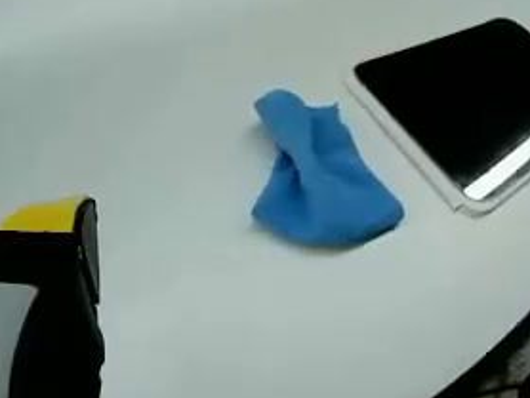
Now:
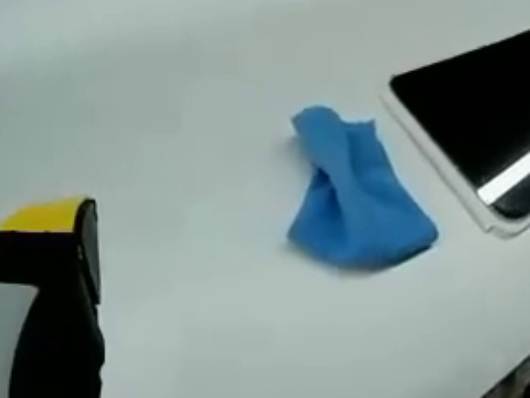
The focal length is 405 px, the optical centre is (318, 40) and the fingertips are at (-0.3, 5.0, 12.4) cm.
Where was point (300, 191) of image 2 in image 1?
[264, 173]
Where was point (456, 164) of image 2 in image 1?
[423, 146]
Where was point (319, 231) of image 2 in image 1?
[282, 210]
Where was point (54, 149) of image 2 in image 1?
[34, 146]
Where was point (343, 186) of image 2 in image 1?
[305, 166]
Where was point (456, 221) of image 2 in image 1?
[423, 200]
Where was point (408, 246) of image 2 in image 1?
[374, 225]
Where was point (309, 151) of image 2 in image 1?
[274, 135]
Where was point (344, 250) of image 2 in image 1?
[307, 229]
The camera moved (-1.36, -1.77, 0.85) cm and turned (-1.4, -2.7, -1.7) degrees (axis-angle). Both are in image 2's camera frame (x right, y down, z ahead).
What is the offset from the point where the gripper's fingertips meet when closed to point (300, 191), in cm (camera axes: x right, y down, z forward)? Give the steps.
Match in image 1: (264, 173)
Lens distortion: small
Without the rotation = (264, 173) rotated by (1.4, 2.7, 1.7) degrees = (280, 160)
Disparity in y = 160 − 191 = -31 px
Pixels from centre = 160 − 40 = 120 px
Depth = (focal length × move down − pixels from centre × move ahead) / disparity = (405 × (-1.77) − 120 × 0.85) / (-31) = (-716.85 − 102) / (-31) = -818.85 / (-31) = 26.4 cm
Right of the camera ≈ -1.3 cm
Down from the camera ≈ 10.3 cm
Offset = (right, down, depth) − fingertips = (-1.3, 10.3, 26.4) − (-0.3, 5.0, 12.4) = (-1.0, 5.3, 14.0) cm
Between the fingers? no
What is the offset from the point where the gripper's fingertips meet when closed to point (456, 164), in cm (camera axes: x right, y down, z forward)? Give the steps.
Match in image 1: (423, 146)
Lens distortion: too large to triangulate
Depth by eye ≈ 28.6 cm
Right of the camera ≈ 10.5 cm
Down from the camera ≈ 9.4 cm
Offset = (right, down, depth) − fingertips = (10.5, 9.4, 28.6) − (-0.3, 5.0, 12.4) = (10.8, 4.4, 16.2) cm
Between the fingers? no
